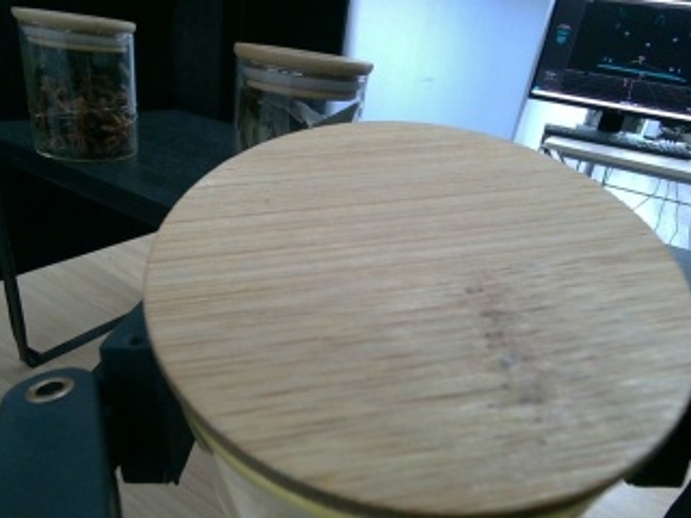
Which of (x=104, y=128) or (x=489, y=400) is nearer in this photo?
(x=489, y=400)

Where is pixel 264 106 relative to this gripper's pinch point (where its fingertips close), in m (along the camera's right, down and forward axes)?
(-0.045, -0.076, 0.103)

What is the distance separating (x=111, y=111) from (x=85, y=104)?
0.60 inches

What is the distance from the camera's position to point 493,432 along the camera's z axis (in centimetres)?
4.1

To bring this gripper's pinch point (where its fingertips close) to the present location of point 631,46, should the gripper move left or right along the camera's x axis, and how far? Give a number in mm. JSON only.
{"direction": "right", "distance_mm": 932}

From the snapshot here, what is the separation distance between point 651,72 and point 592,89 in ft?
0.57

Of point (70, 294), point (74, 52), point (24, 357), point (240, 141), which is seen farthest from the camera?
point (70, 294)

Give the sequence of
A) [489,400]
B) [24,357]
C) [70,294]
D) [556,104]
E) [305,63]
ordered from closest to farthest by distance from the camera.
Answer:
[489,400], [305,63], [24,357], [70,294], [556,104]

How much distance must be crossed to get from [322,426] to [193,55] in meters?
1.70

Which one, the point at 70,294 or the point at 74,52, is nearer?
the point at 74,52

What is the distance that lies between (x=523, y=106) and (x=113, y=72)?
1669 millimetres

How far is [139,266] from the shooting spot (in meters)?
0.62

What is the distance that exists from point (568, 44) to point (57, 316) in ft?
5.64

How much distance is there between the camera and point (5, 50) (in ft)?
3.52

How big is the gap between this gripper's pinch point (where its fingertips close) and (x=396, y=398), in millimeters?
70

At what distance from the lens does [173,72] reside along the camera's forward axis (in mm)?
1500

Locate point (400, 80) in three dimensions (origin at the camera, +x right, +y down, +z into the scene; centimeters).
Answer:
(21.2, -68.6, 180.8)

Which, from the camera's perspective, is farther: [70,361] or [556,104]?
[556,104]

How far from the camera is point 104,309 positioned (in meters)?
0.52

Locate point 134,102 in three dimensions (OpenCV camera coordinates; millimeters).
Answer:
(-144, -107, 318)

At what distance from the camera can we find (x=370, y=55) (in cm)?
181.8

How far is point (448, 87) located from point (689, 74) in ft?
2.52

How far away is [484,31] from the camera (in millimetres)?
1639

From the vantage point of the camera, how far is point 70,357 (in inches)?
17.61

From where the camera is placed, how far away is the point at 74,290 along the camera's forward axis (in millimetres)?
550

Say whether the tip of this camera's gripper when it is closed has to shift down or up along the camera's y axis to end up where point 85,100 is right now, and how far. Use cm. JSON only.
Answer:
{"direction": "up", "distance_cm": 10.6}

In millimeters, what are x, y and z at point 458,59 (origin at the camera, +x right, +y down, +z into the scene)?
(411, -724, 1701)
